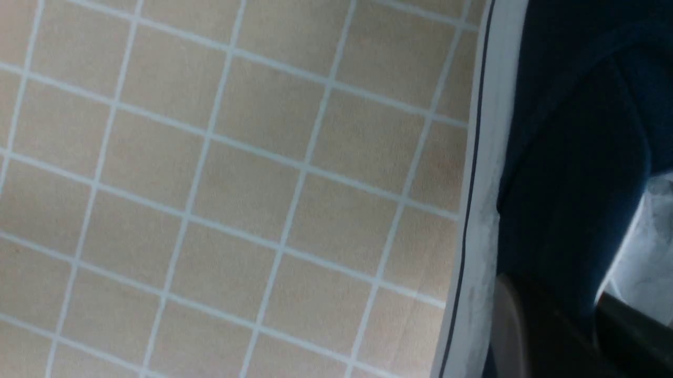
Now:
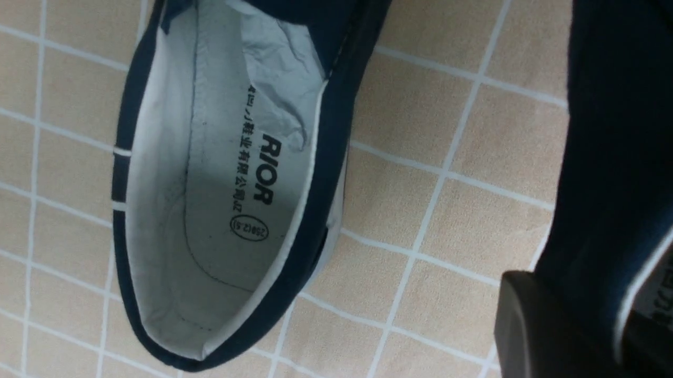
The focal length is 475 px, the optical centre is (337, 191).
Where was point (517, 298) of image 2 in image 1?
on the gripper
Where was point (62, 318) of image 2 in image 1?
out of view
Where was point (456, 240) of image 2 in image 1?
hidden
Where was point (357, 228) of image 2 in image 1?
hidden
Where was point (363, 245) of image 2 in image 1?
hidden
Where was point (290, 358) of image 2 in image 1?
out of view
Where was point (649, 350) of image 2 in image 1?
on the gripper
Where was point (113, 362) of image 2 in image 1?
out of view
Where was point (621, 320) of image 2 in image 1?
on the gripper
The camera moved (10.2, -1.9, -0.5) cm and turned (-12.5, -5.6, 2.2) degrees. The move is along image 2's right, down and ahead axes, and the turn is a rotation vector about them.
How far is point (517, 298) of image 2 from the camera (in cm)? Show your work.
Match in image 1: it moves with the camera, so can't triangulate
Depth by eye ≈ 10.3 cm
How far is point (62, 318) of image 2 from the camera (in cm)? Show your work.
Match in image 1: out of view, so can't triangulate
Depth by eye ≈ 27.2 cm
